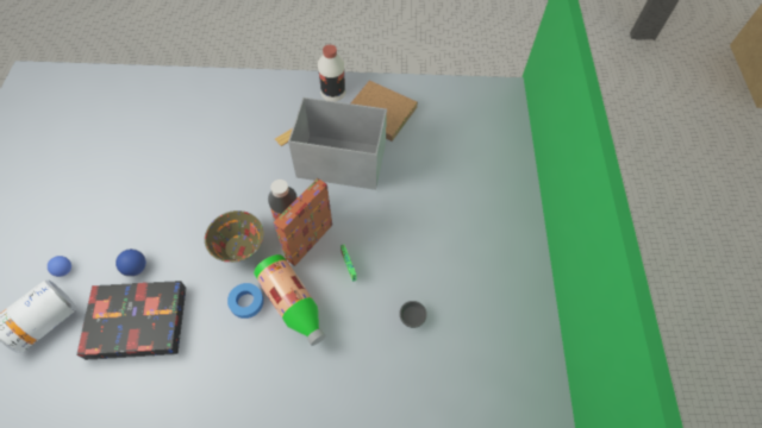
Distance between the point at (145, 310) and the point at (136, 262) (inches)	4
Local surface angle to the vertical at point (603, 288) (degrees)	0
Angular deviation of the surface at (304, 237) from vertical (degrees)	0
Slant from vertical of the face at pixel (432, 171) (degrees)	90
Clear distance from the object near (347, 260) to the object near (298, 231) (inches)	2
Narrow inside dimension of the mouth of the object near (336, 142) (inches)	4
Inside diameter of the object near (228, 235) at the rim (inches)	4
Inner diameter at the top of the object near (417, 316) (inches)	2
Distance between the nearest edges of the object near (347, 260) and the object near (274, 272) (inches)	3
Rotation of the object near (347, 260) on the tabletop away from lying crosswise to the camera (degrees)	69
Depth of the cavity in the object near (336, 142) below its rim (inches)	5
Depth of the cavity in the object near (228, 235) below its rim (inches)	2
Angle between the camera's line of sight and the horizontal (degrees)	60
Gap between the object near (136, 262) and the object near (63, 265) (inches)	3
